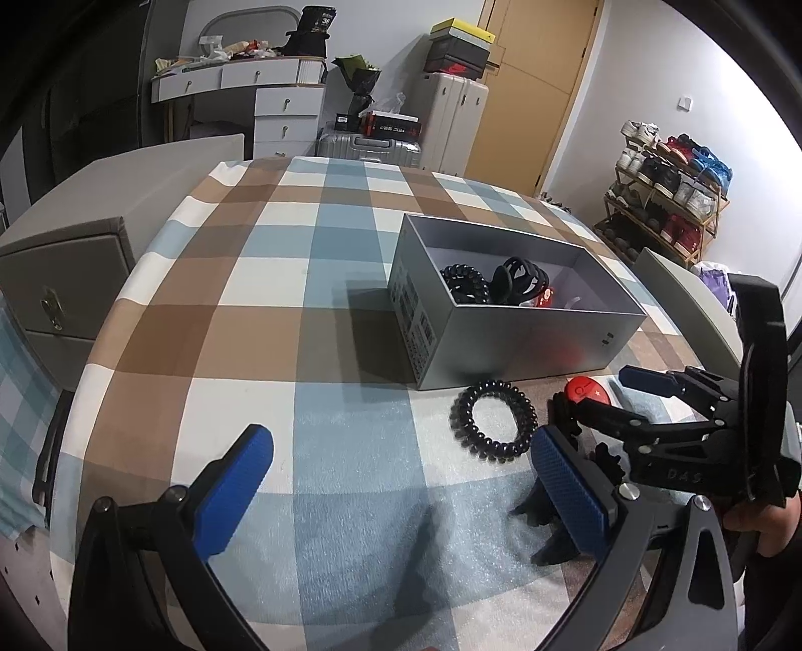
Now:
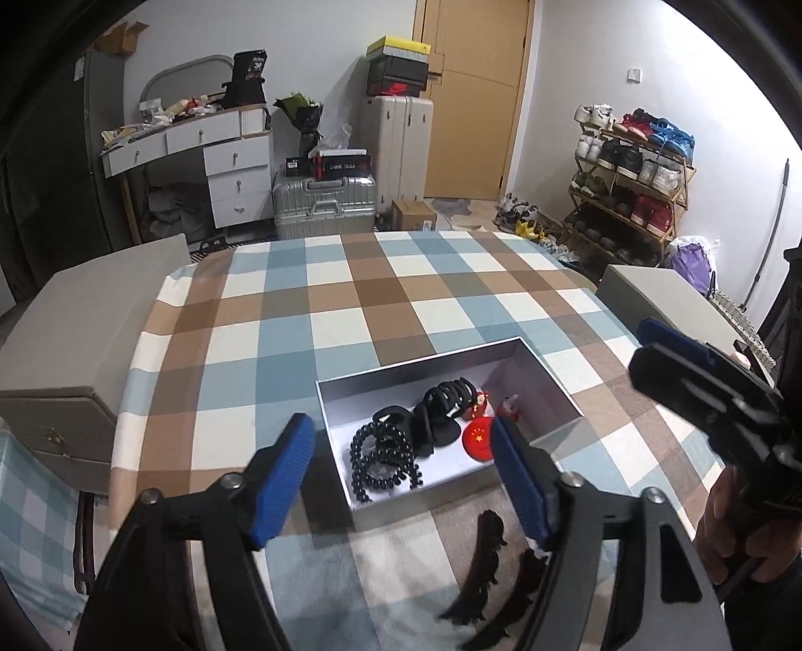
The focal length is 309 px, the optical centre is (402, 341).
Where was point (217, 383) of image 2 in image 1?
[267, 239]
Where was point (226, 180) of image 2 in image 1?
[273, 123]
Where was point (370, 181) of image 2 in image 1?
[416, 148]
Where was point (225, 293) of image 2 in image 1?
[282, 182]
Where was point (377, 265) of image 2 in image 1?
[436, 191]
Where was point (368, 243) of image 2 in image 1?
[426, 176]
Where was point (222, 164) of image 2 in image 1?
[272, 107]
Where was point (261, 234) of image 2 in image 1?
hidden
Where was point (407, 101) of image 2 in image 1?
[464, 82]
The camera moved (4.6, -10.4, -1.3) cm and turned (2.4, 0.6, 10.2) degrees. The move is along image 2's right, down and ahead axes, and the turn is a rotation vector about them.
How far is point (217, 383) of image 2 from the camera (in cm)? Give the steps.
Same point in image 1: (267, 239)
Lens distortion: too large to triangulate
Depth ≈ 27.2 cm
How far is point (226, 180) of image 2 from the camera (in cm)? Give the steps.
Same point in image 1: (273, 123)
Lens distortion: too large to triangulate
Depth ≈ 121.0 cm
